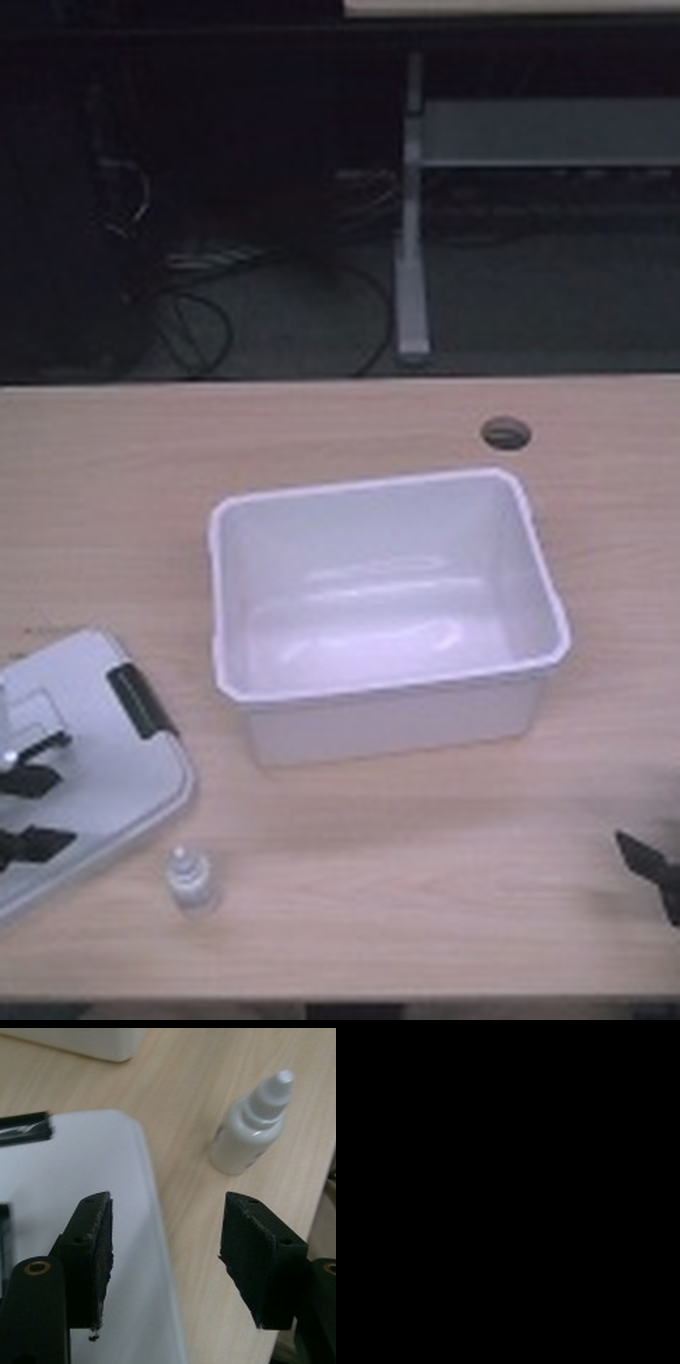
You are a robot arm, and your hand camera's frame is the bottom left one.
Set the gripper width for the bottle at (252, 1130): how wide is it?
My estimate is 2.7 centimetres.

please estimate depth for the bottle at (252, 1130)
Roughly 15.5 centimetres.

